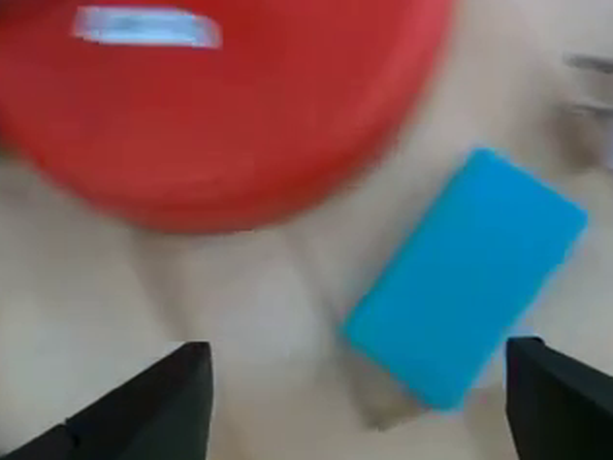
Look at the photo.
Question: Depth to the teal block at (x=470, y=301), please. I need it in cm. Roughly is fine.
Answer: approximately 17 cm

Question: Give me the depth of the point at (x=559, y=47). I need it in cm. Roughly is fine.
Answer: approximately 20 cm

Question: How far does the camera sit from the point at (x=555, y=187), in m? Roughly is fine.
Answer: approximately 0.19 m

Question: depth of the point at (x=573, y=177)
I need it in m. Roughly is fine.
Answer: approximately 0.19 m

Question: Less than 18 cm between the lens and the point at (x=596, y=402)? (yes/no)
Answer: yes

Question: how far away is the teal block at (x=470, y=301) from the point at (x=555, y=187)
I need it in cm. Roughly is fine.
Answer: approximately 5 cm

